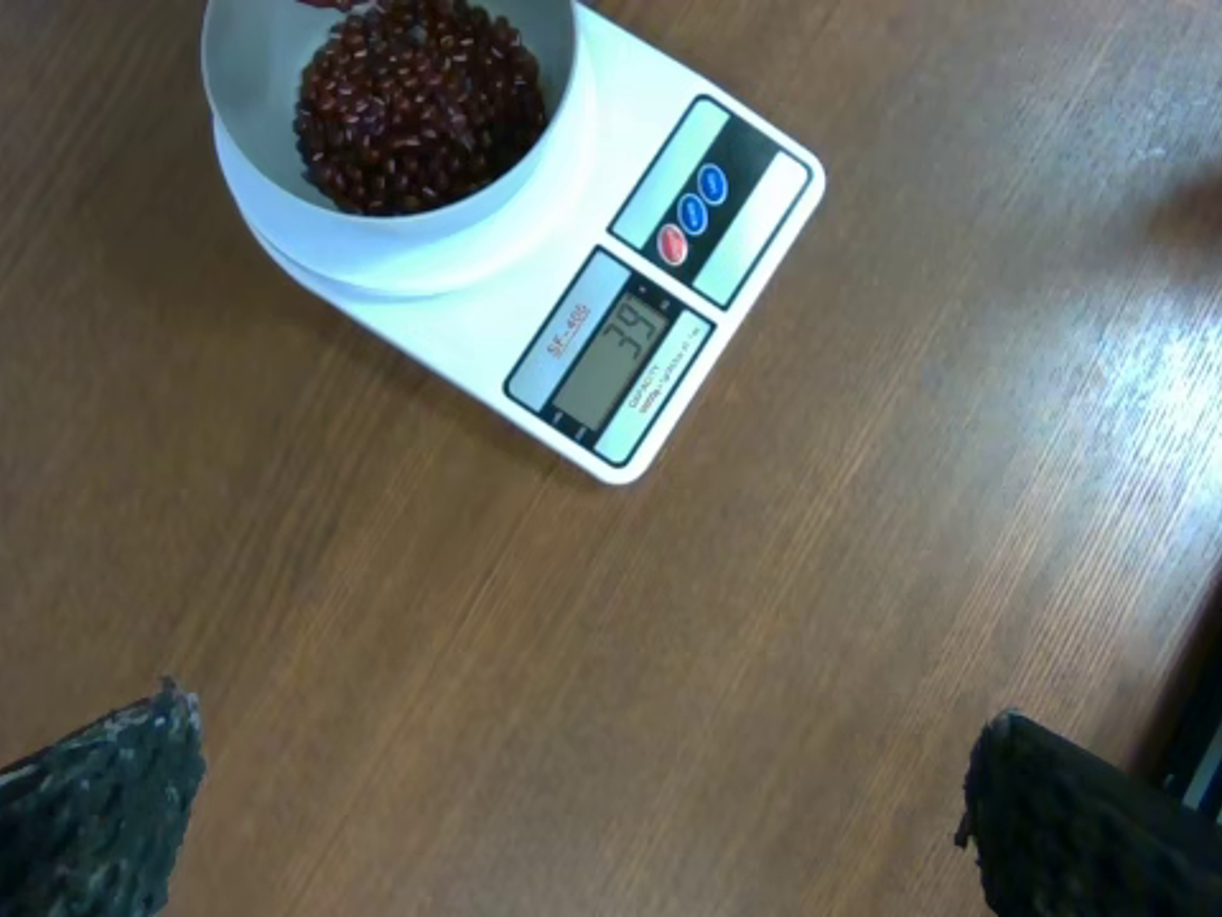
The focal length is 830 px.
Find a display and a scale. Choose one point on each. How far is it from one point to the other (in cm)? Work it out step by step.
Display: pixel (632, 329), depth ≈ 31.6 cm
Scale: pixel (632, 245), depth ≈ 31.7 cm
Offset across the image ≈ 3.3 cm
Depth offset = 31.7 − 31.6 = 0.1 cm
Straight-line distance = √(offset across the image² + depth offset²) = √(3.3² + 0.1²) = 3.3 cm
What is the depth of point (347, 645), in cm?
32.3
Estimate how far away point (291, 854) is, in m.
0.32
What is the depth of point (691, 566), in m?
0.32
